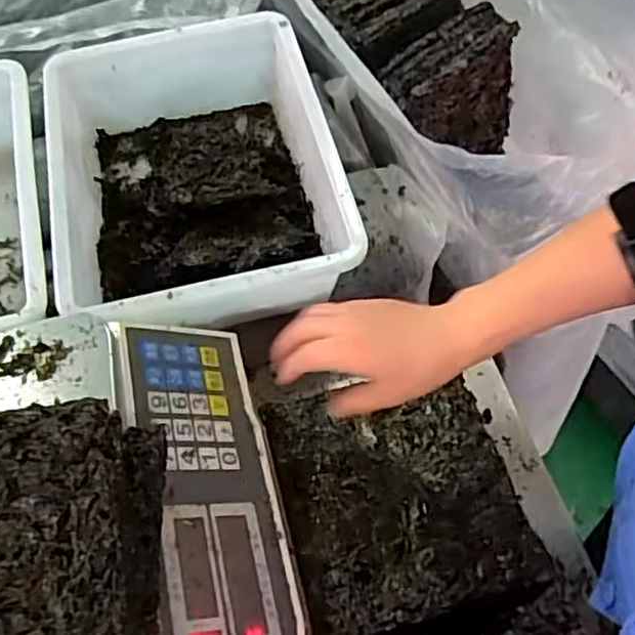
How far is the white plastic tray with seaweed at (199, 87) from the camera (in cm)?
72.3
